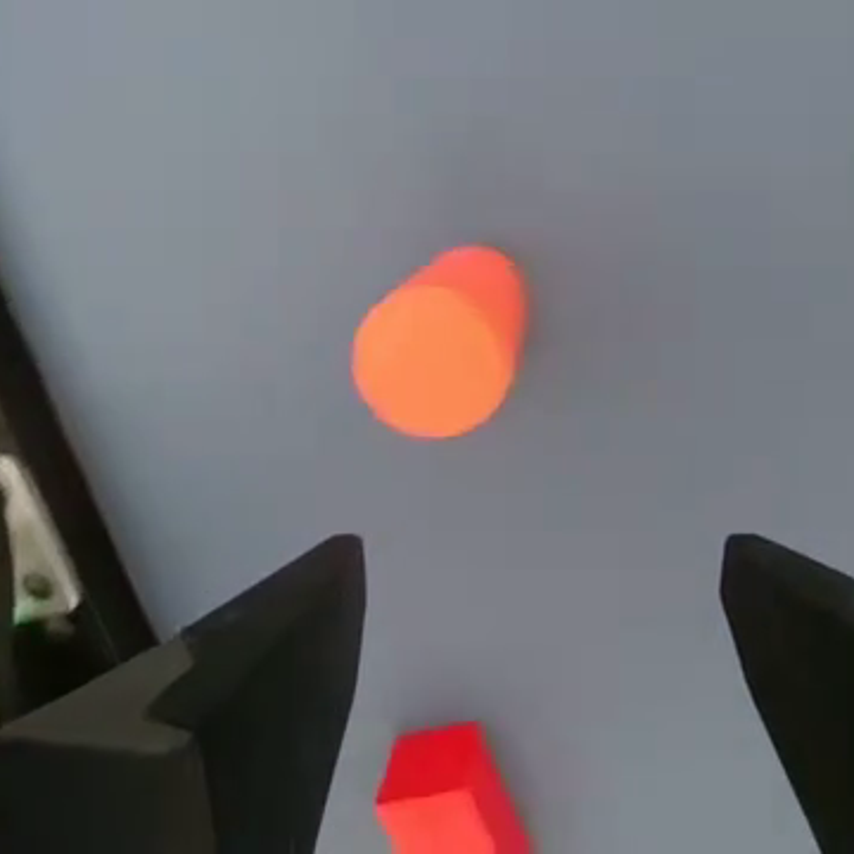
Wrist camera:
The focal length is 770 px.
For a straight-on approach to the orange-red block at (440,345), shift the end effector 16 mm to the left and 22 mm up.
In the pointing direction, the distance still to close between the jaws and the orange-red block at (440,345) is 42 mm.
